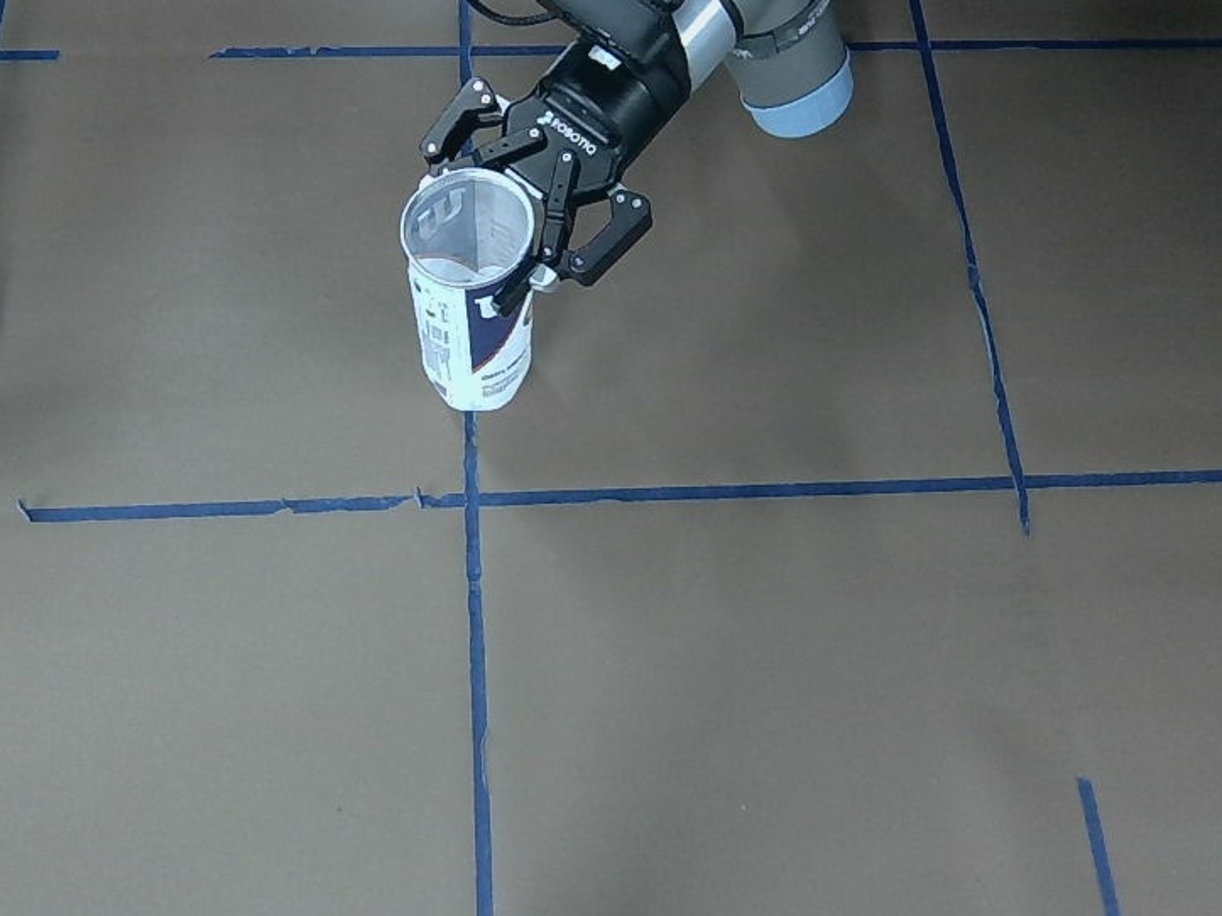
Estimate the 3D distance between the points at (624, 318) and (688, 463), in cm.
12.5
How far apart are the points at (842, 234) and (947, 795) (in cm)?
42.5
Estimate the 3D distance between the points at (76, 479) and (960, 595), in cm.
62.9
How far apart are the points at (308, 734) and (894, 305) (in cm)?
54.0
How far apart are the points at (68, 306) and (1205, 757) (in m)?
0.865
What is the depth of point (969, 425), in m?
0.878
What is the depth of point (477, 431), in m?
0.853
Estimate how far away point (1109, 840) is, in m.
0.757
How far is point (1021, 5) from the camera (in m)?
1.053
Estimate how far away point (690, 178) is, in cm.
95.7
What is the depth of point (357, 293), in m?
0.899
